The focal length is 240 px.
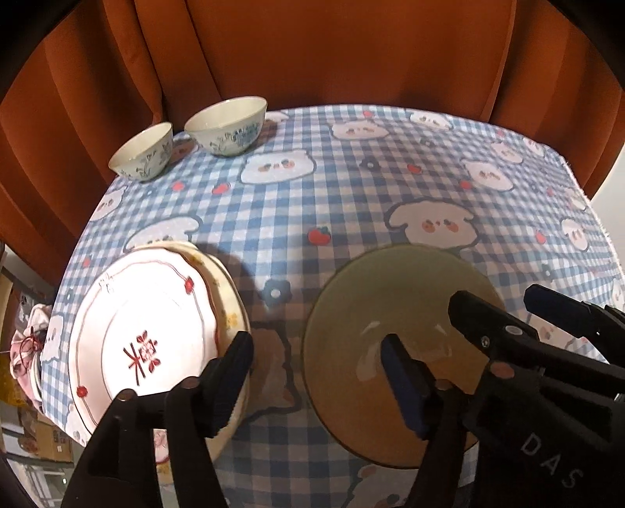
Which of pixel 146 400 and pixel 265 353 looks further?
pixel 265 353

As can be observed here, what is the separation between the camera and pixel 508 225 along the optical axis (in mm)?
238

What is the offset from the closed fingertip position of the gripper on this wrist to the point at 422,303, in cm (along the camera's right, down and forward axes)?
(6.7, -1.6, 1.0)

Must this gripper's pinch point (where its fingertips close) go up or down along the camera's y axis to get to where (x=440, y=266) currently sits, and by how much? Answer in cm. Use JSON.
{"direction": "up", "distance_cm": 3.9}

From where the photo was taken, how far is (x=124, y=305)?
0.558ft

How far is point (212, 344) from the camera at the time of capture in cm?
13.2

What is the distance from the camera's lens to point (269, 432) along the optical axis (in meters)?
0.149

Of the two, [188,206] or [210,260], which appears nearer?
[210,260]

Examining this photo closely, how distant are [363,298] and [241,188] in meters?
0.225

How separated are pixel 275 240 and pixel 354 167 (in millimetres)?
150

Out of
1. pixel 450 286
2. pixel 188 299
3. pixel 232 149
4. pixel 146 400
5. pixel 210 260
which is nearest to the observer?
pixel 146 400

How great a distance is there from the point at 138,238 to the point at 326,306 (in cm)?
27.8

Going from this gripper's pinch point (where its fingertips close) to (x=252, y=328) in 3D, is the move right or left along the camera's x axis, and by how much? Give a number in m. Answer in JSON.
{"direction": "left", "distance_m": 0.052}

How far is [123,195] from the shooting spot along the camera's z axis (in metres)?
0.307

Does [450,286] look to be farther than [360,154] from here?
No

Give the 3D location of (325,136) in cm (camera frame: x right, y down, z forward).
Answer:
(1.7, -21.5, 33.6)

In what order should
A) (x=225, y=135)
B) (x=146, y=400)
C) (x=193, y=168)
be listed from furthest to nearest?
(x=193, y=168) > (x=225, y=135) > (x=146, y=400)

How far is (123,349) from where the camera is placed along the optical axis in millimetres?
153

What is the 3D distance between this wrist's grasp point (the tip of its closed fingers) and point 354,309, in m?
0.026

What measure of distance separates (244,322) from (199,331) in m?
0.031

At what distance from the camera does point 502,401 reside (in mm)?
41

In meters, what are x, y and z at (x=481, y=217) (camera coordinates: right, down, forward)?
(0.209, -0.071, 0.245)

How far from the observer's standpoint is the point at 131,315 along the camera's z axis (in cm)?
16.7

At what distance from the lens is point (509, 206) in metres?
0.256

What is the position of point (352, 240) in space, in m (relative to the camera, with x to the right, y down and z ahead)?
(0.037, -0.032, 0.231)

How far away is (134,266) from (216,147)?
0.653ft

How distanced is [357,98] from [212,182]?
1.101 feet
